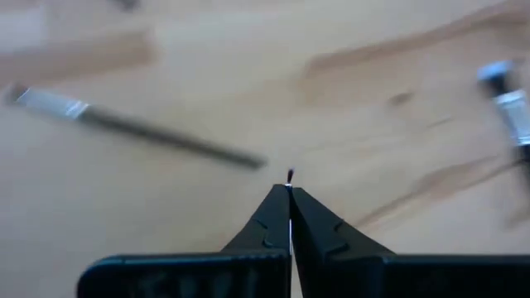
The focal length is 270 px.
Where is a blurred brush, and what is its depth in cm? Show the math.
Location: (136, 128)
Opposite edges: (5, 92), (265, 162)
Size in pixels = √((265 - 5)² + (162 - 92)²) = 269 px
Real size ≈ 14.5 cm
Distance = focal length × real size / size in pixels = 270 × 14.5 / 269 = 14.6 cm
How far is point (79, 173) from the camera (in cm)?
14.2
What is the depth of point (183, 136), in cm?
15.8
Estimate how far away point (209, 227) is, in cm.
15.4
